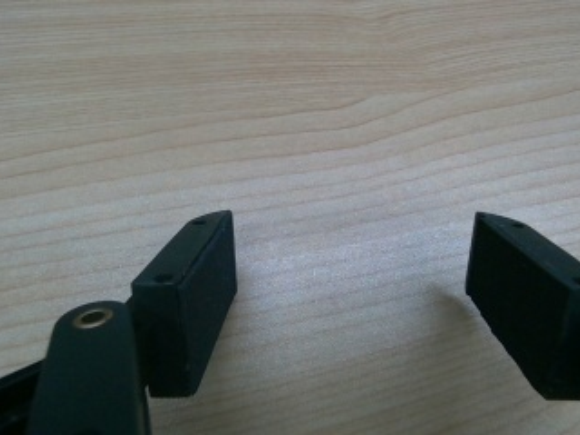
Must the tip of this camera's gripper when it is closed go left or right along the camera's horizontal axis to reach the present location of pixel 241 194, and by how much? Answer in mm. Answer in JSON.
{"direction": "left", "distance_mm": 33}

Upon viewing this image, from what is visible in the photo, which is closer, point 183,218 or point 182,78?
point 183,218

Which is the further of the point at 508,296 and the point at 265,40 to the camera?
the point at 265,40

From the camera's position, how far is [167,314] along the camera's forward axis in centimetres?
6.6

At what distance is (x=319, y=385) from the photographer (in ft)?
0.323

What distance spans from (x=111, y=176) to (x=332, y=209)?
0.071 m

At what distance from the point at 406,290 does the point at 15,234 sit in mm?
113

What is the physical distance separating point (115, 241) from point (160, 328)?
0.059m

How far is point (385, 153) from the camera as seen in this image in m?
0.134

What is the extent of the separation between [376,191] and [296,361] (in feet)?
0.192

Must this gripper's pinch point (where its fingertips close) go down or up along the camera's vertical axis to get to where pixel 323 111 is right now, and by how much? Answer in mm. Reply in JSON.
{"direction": "up", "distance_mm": 45}

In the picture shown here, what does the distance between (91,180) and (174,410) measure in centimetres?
7.4

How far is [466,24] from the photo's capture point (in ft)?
0.558

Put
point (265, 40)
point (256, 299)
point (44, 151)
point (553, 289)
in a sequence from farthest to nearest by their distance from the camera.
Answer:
point (265, 40), point (44, 151), point (256, 299), point (553, 289)

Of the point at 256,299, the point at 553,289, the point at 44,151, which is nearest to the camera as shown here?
the point at 553,289

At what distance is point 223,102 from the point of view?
0.472ft

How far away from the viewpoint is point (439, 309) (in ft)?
0.355

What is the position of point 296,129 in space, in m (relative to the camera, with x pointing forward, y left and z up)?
(0.138, -0.002, 0.031)

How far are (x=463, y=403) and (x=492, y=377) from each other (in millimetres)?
11

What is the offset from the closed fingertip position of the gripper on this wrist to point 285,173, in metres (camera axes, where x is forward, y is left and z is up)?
(0.018, 0.019, 0.021)

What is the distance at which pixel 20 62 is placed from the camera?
0.151m

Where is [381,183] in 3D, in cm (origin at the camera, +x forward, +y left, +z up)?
(12.8, -3.0, 1.1)

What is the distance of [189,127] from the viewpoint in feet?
0.453

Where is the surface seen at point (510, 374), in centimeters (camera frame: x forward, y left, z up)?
(9.9, -5.8, -4.1)

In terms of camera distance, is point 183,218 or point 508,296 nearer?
point 508,296

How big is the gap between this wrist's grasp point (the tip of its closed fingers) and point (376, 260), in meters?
0.011

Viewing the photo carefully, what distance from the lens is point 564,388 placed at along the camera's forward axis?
66 mm
